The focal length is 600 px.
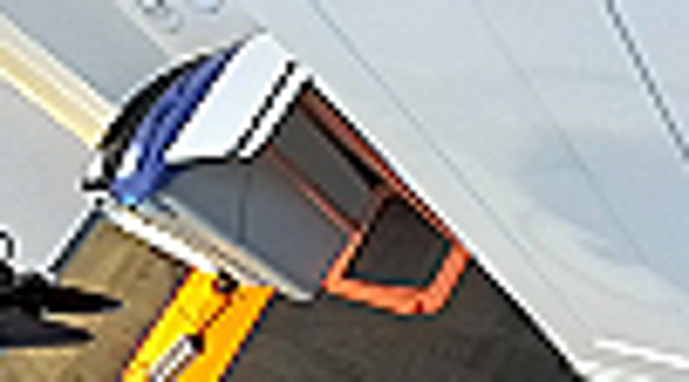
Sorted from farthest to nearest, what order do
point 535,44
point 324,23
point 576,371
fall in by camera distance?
point 576,371
point 324,23
point 535,44

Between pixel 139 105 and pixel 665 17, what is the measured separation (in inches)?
62.71

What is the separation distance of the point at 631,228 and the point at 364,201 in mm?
1261

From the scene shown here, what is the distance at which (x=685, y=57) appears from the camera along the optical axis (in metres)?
0.44

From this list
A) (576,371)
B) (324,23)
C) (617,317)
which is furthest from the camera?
(576,371)

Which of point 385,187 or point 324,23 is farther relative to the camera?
point 385,187

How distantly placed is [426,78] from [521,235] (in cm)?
29.8

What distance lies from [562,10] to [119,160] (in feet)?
4.69

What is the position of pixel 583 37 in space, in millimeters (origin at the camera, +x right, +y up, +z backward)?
(191, 122, -474)

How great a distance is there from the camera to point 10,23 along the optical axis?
1.71 metres

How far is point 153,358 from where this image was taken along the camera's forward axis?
7.177 feet

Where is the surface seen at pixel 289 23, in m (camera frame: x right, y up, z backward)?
(-0.059, 0.183, -0.672)

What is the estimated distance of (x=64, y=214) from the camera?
2314 millimetres

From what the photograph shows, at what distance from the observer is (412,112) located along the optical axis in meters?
0.69

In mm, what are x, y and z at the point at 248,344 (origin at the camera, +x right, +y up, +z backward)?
(-304, -493, -1895)

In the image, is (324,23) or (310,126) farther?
(310,126)

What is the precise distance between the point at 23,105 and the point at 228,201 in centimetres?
108.0

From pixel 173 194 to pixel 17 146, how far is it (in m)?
1.02

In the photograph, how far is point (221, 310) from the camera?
2.10 m

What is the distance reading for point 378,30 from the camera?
1.975 feet

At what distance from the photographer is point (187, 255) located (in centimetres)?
205.0

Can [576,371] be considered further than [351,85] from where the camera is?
Yes

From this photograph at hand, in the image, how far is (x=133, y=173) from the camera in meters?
1.55
